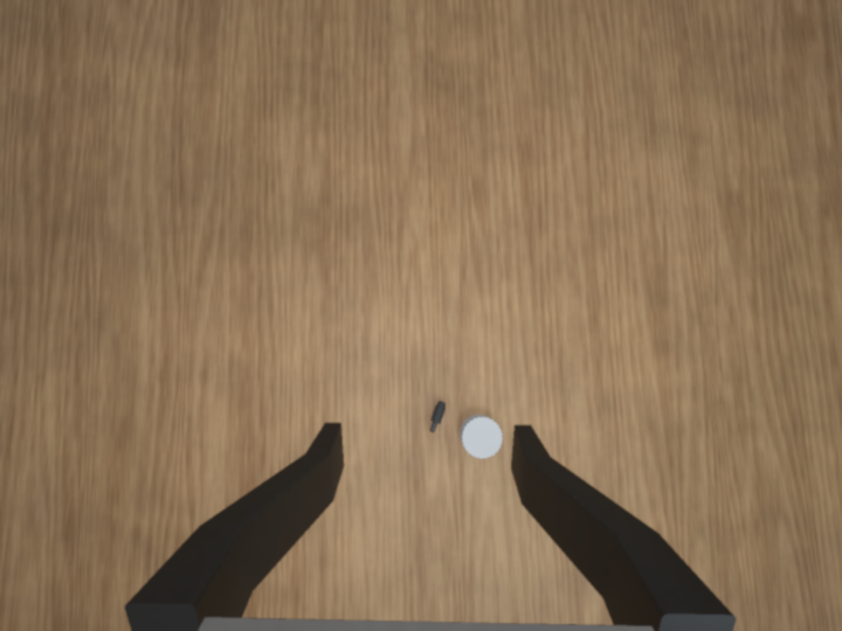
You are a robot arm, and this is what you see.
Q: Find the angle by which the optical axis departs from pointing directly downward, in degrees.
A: 6 degrees
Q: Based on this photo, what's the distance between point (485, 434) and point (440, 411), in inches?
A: 2.0 inches
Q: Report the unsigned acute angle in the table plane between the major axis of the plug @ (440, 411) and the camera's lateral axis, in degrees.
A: 70 degrees
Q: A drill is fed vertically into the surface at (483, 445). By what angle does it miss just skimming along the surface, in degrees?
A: 90 degrees
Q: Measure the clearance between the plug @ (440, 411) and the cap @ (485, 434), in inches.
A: 0.9 inches
